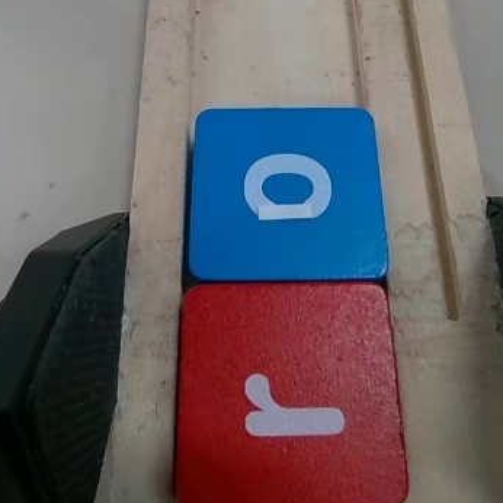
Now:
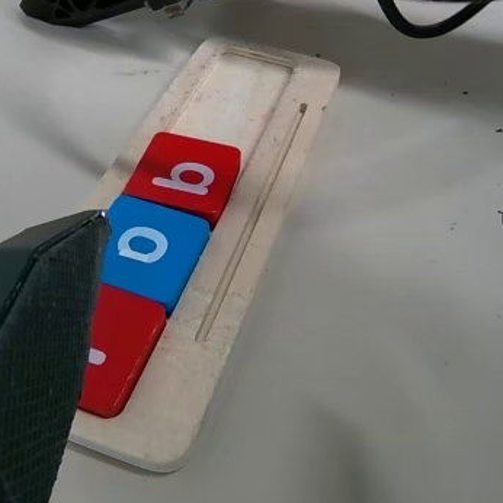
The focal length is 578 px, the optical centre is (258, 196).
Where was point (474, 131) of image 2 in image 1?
out of view
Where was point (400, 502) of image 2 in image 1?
out of view
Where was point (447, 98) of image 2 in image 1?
out of view
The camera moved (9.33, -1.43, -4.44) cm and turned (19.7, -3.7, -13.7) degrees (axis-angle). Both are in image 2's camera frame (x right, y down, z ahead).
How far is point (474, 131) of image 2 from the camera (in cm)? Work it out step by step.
In image 1: out of view, so can't triangulate
Depth by eye ≈ 22.4 cm
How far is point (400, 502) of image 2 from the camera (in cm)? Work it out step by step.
In image 1: out of view, so can't triangulate
Depth by eye ≈ 13.1 cm
